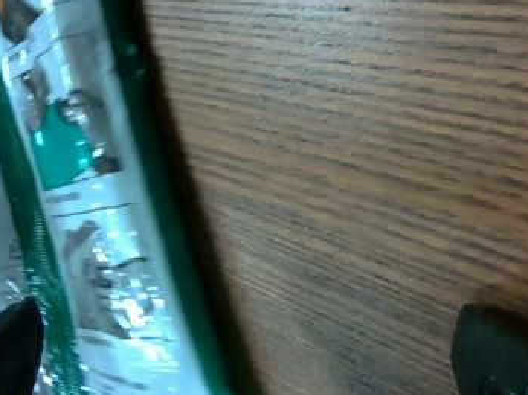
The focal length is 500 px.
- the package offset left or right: 6.0 centimetres left
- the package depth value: 15.2 centimetres
